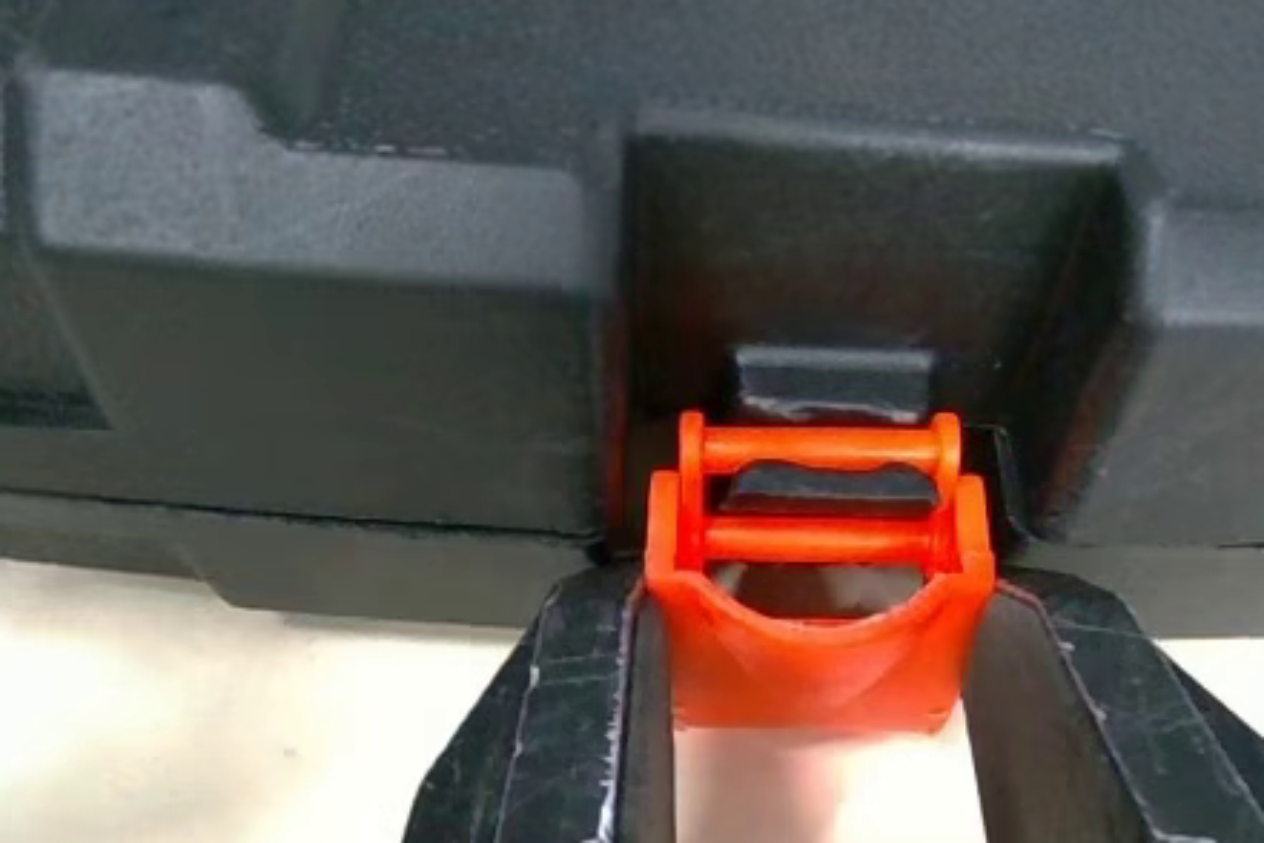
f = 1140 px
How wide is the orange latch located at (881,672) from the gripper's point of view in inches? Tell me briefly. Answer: 1.1 inches wide.
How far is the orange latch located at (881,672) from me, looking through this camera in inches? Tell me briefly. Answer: Approximately 3.9 inches.
